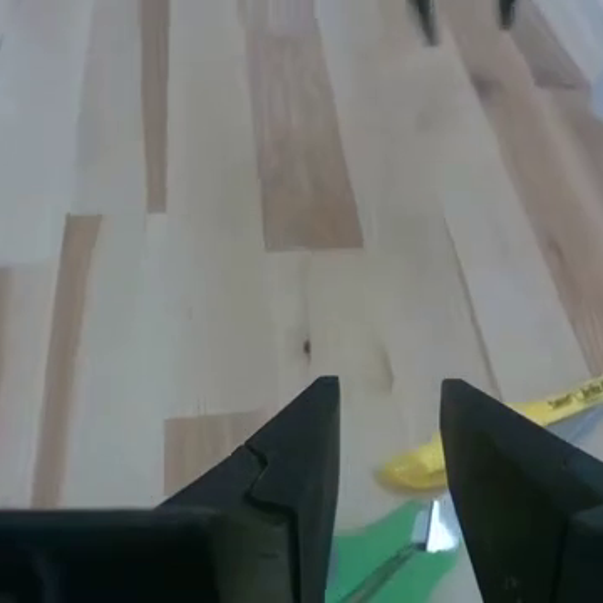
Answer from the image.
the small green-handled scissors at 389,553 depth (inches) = 7.1
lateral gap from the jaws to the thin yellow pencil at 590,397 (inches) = right 3.6
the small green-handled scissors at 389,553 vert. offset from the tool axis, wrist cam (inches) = down 3.3
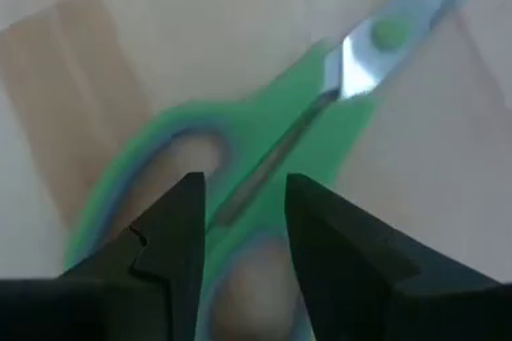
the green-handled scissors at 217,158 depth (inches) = 5.0
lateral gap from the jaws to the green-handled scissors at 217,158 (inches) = left 0.3
